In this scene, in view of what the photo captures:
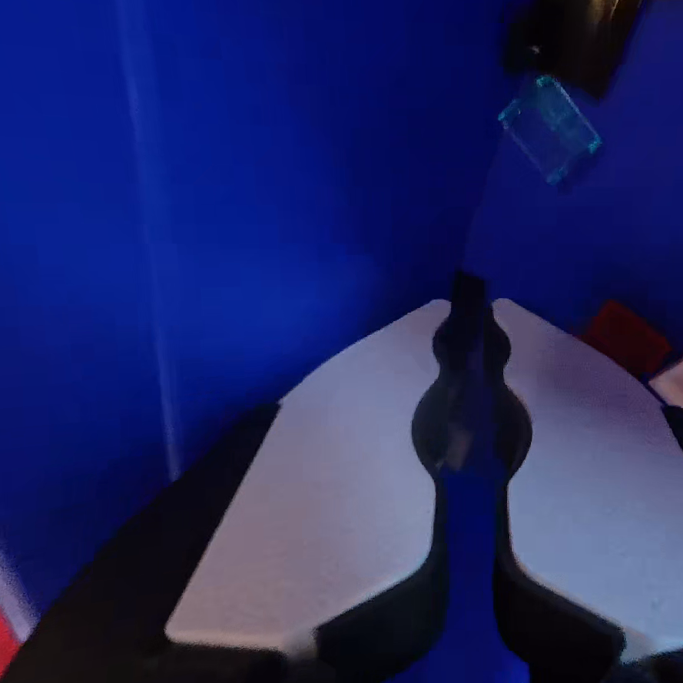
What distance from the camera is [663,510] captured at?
7.1 cm

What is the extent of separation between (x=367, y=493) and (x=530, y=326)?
0.158 ft

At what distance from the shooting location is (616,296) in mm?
119

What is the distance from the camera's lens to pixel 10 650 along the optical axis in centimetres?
20.2

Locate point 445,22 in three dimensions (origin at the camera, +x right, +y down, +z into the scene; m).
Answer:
(0.016, -0.045, 0.088)

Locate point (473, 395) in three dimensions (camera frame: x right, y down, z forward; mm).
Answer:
(36, 14, 159)

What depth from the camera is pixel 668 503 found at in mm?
72

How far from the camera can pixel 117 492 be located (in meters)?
0.10

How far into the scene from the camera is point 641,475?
0.08 m

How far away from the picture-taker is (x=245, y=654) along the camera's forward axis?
0.215ft

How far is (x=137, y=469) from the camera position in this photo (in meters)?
0.10

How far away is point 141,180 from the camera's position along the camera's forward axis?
70 millimetres

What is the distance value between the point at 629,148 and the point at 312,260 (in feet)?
0.20

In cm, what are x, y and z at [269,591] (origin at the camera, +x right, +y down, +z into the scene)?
(-0.7, 2.8, 7.1)
